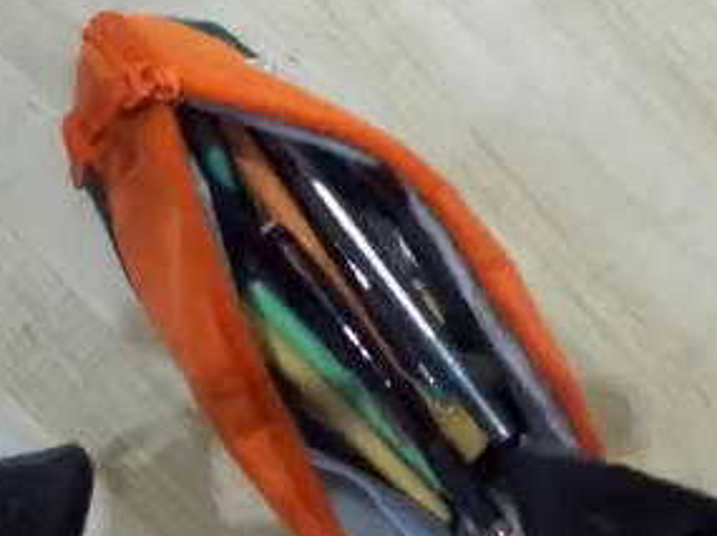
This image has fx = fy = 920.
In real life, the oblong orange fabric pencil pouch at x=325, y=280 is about 22cm long.
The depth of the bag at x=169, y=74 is 26cm.
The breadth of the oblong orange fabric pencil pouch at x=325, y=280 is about 10cm.
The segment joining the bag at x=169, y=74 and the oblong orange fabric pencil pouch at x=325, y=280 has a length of 9cm.
